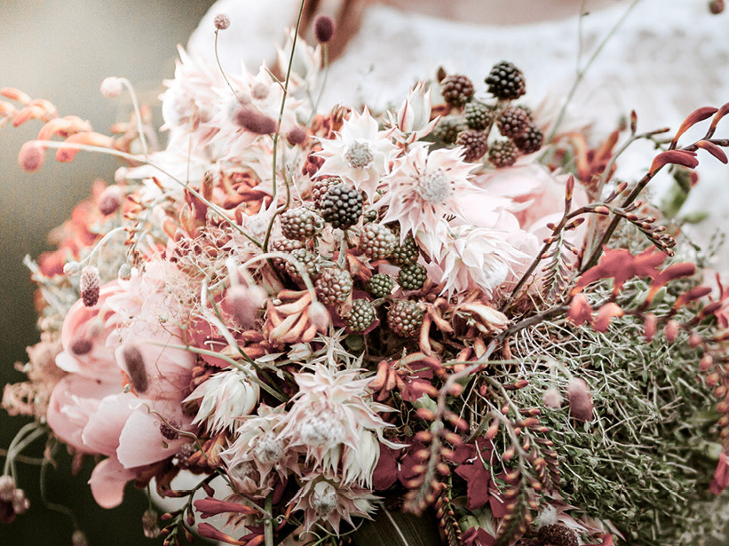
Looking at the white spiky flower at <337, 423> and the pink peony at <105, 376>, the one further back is the pink peony.
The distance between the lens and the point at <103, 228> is 61 cm.
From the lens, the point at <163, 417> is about 55 cm away.
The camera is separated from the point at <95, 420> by 56 cm.
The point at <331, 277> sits 52 cm from the camera.
